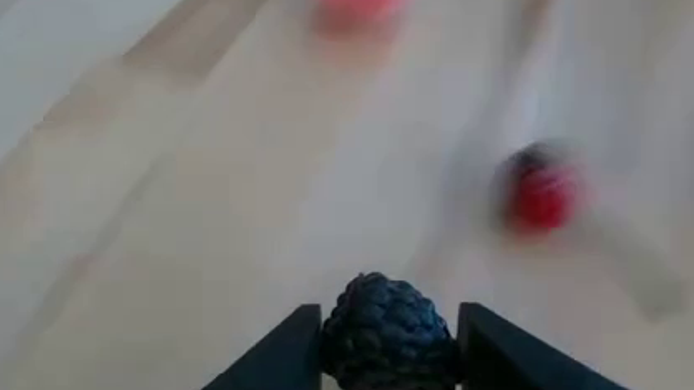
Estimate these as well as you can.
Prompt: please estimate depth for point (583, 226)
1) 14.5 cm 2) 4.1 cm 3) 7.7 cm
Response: 1

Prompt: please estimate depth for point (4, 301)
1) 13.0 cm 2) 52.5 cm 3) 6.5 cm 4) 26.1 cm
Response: 1

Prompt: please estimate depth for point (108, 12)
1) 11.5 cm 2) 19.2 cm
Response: 2

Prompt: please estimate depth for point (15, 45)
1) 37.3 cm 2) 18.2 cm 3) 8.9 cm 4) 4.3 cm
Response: 2

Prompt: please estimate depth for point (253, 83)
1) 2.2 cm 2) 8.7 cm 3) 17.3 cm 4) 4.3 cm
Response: 3

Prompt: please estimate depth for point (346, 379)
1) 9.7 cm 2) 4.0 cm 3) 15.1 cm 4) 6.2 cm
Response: 1

